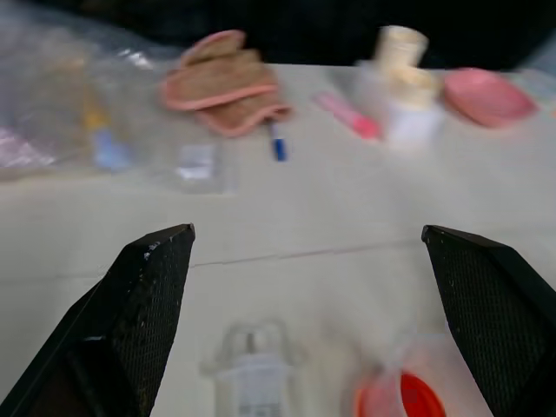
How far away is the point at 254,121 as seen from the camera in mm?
440

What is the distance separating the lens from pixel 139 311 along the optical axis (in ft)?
0.211

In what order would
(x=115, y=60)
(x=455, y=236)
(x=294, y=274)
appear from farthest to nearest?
(x=115, y=60)
(x=294, y=274)
(x=455, y=236)

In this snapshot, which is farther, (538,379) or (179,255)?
(179,255)

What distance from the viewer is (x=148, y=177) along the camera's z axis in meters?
0.389

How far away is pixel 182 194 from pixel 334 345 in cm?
22.4

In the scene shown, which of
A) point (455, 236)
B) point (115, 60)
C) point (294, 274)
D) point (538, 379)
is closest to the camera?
point (538, 379)

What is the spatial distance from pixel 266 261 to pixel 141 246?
10.79 inches

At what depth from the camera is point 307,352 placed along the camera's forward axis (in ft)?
0.945

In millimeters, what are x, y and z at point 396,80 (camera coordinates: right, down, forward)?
(168, -183, 486)

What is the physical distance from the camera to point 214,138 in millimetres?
449

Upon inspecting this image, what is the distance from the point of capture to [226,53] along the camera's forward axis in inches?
19.26

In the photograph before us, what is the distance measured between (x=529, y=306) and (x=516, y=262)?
0.012 metres

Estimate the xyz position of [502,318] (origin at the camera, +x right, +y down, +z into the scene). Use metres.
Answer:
(0.045, 0.022, 0.068)

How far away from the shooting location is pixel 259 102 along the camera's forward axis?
456 mm

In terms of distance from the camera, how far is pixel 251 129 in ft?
1.576

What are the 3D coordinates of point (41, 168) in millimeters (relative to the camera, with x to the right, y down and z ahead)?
(-250, -44, 361)

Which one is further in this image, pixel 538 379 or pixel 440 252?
pixel 440 252

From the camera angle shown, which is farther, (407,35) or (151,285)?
(407,35)

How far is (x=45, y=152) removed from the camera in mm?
351

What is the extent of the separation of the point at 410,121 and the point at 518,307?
0.460 m

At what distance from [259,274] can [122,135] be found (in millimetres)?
236

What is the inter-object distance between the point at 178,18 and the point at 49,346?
0.836m
